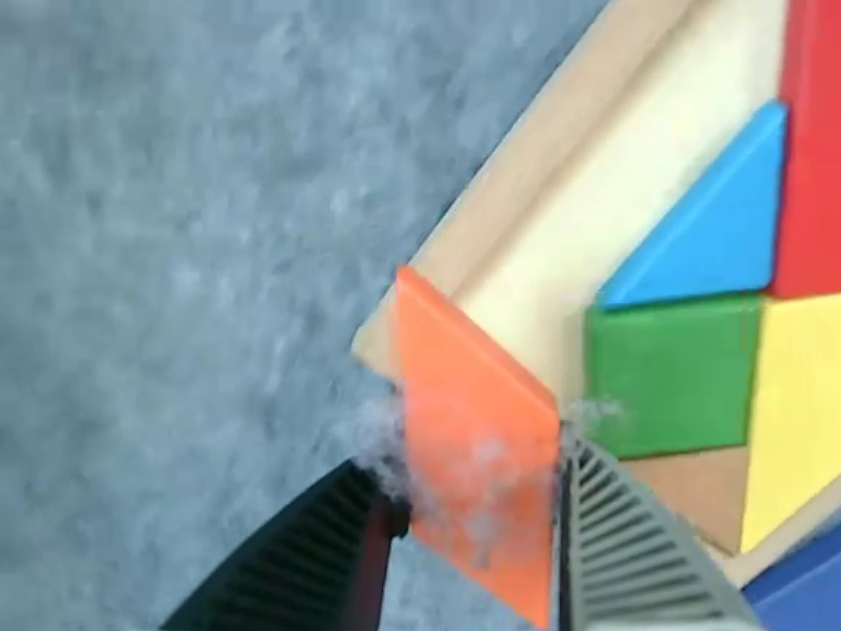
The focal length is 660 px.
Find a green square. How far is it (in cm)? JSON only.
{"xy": [671, 372], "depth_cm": 13.9}
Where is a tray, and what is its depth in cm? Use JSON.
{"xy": [510, 181], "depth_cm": 12.2}
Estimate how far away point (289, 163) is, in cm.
12.6
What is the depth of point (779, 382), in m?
0.144
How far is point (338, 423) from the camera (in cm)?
15.2
